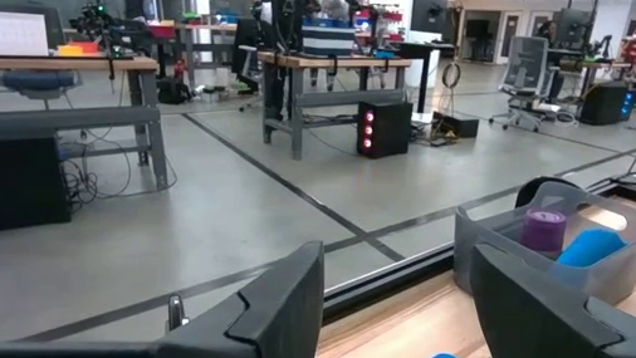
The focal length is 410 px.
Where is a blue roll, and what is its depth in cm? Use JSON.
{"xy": [591, 246], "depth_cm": 37.7}
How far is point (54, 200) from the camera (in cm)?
222.1
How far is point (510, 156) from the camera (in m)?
4.13
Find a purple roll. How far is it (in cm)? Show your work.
Position in the image: (543, 230)
Opposite edges: (523, 228), (563, 235)
Size in pixels = sqrt((563 - 523)**2 + (235 - 228)**2) = 41 px
True size ~ 4.4 cm
Distance from the camera = focal length * true size / size in pixels = 410 * 4.4 / 41 = 44.0 cm
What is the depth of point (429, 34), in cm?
391.0
